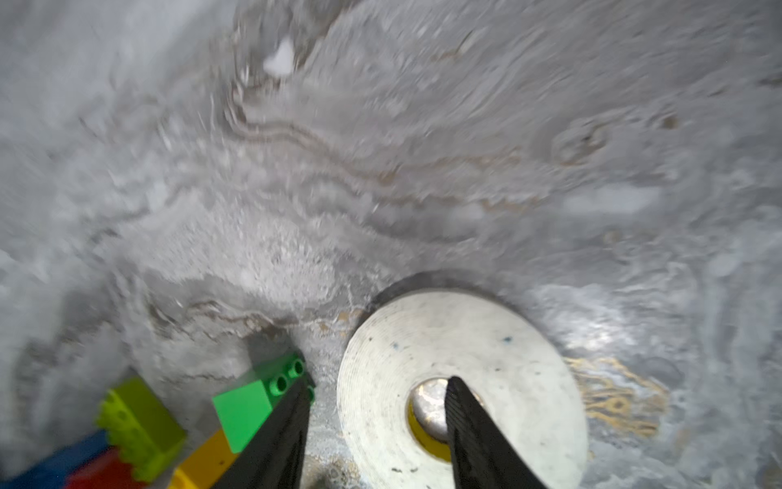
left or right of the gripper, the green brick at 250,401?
Left, no doubt.
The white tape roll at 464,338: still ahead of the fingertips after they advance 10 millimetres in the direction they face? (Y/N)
Y.
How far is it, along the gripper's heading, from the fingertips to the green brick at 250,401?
3.2 centimetres from the fingertips.
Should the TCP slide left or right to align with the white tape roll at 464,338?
Looks like right.
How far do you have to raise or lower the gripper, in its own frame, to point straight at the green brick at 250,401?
Move 5.1 centimetres down.
